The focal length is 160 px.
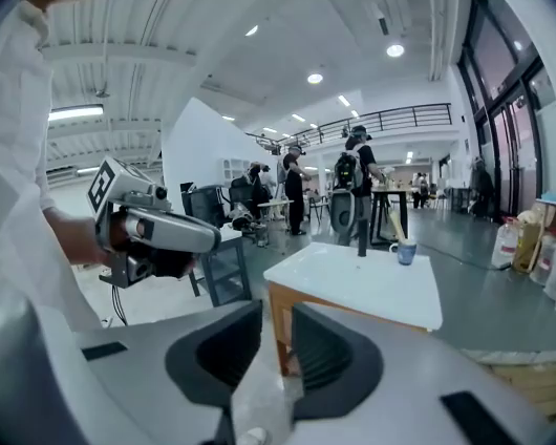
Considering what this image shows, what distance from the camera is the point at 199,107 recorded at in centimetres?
334.6

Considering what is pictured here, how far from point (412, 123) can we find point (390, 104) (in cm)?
112.9

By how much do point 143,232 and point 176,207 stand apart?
3.100 metres

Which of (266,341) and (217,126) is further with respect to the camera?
(217,126)

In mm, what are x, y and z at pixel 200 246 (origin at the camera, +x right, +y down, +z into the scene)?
(-79, 24, 152)

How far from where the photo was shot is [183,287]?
6.286ft

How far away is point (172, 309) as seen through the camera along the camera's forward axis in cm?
147.0

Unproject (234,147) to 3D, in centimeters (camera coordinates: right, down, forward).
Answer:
(-129.9, -223.4, 436.8)

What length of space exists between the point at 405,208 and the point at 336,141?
5.568m

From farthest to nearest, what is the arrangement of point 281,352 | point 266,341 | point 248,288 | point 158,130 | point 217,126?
1. point 217,126
2. point 158,130
3. point 248,288
4. point 266,341
5. point 281,352

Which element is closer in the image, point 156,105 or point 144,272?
point 144,272

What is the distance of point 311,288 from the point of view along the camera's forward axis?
1.733 ft

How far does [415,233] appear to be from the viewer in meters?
2.184

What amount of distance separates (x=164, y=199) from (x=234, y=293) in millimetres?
1516

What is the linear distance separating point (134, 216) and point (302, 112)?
9270mm

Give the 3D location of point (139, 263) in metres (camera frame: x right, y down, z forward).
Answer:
(-0.173, 0.051, 0.157)

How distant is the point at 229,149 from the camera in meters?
4.217

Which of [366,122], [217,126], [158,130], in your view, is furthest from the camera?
[366,122]

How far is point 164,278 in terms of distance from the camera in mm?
2137

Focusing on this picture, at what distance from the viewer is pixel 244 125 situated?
880.3 centimetres

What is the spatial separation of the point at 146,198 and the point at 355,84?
7.898 m

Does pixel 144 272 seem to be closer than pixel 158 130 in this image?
Yes

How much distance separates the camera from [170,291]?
1.816m
